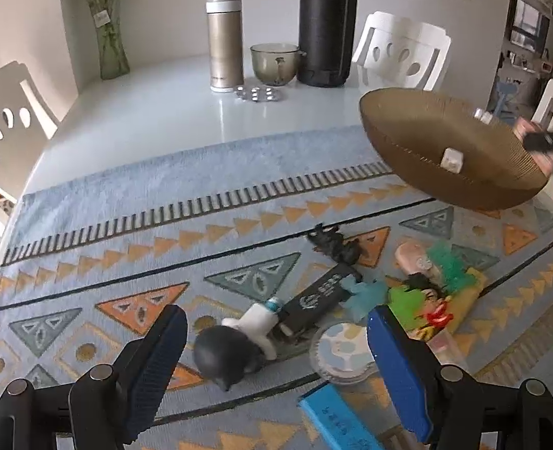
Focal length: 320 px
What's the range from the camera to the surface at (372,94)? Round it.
about 39 cm
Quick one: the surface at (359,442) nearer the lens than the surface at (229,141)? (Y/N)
Y
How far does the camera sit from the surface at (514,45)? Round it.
about 259 cm
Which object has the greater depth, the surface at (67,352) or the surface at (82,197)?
the surface at (82,197)
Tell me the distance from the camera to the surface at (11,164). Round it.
about 47 cm
